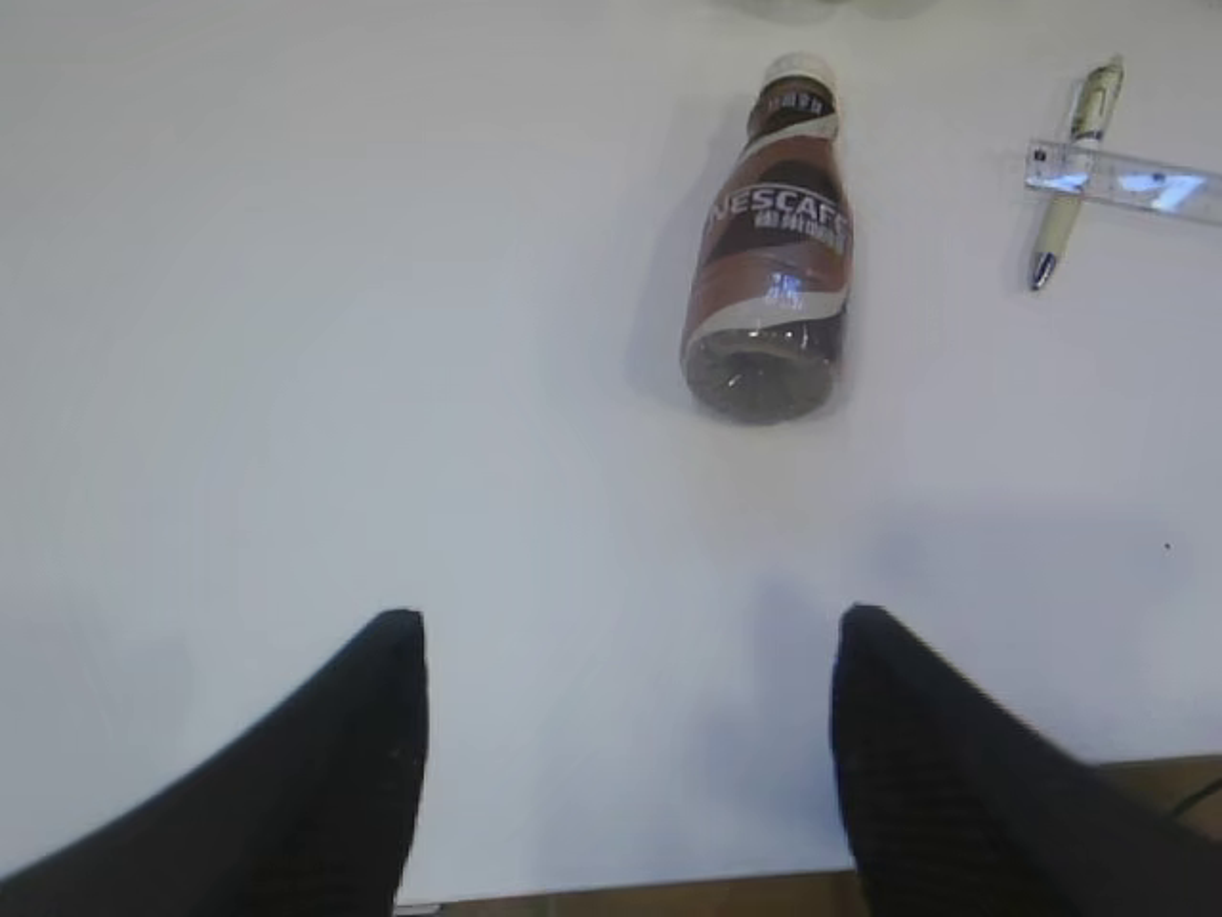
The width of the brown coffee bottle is 5.2 cm.
